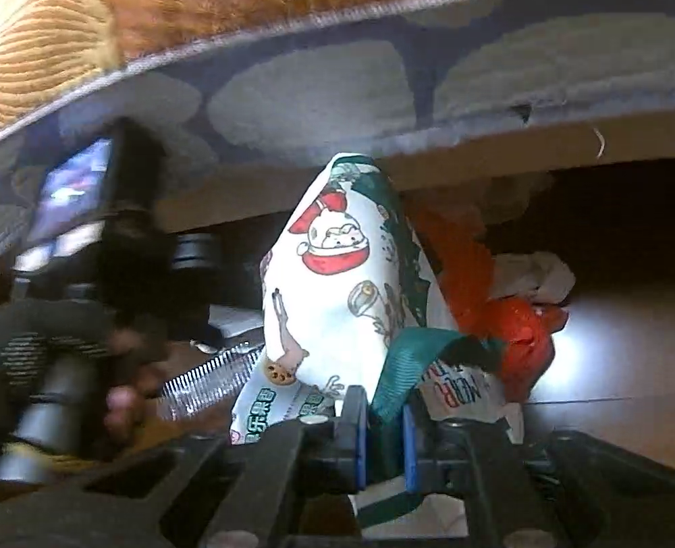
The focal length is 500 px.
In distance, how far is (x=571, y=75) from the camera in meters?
0.178

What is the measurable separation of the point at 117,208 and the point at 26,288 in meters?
0.083

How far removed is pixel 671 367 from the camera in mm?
361

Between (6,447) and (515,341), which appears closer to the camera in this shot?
(6,447)

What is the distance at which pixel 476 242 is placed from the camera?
0.445m

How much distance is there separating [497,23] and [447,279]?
30.6 cm

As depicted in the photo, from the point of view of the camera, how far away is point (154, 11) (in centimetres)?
17.1

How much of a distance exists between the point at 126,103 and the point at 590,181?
1.334 feet

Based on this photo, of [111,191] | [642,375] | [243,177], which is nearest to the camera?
[111,191]

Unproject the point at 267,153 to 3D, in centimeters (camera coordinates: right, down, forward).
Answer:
(-3.8, -6.4, 26.1)

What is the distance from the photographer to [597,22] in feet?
0.494

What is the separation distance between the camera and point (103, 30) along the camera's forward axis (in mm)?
184

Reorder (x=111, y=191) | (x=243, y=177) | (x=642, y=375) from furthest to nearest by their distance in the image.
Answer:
(x=642, y=375)
(x=243, y=177)
(x=111, y=191)

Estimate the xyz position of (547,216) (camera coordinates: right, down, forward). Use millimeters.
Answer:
(199, -56, 447)

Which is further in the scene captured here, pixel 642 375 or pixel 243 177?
pixel 642 375

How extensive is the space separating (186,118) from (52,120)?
0.079m

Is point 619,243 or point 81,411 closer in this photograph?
point 81,411

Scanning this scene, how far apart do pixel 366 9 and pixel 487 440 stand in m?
0.144

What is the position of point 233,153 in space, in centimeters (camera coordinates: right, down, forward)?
(-5.7, -6.5, 26.4)

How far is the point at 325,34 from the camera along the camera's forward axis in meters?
0.175

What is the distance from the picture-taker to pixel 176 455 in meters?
0.083

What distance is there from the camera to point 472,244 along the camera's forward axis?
0.438 meters

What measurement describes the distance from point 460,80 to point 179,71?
0.121m
